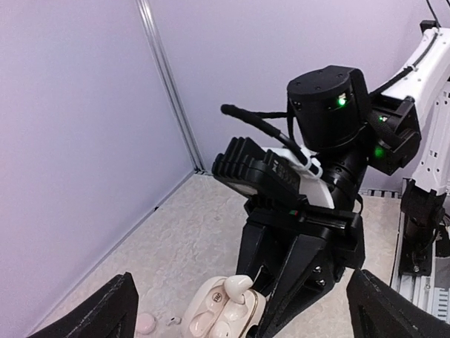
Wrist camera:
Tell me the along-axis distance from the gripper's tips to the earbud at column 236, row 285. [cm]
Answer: approximately 3.8 cm
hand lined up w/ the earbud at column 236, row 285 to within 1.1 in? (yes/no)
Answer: no
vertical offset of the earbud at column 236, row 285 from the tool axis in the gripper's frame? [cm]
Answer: down by 4.8 cm
